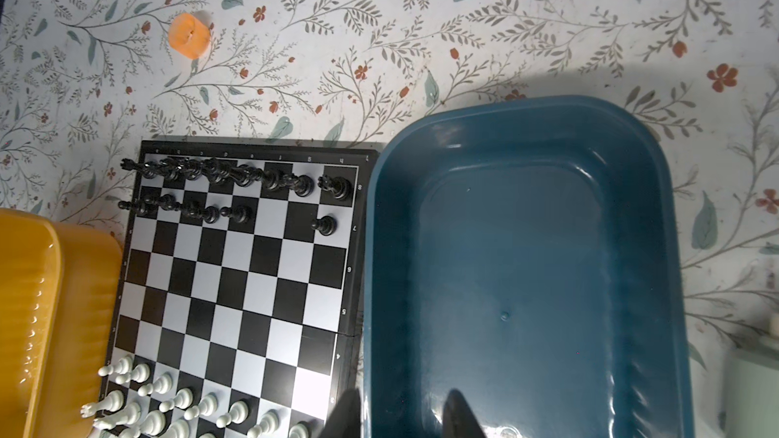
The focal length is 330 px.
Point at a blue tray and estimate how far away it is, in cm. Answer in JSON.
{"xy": [525, 300], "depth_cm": 23.5}
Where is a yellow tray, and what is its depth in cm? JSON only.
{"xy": [43, 268], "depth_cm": 40.4}
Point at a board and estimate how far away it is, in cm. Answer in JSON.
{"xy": [238, 300], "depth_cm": 29.7}
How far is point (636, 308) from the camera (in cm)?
19.2
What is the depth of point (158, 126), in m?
0.376
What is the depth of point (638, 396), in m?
0.191
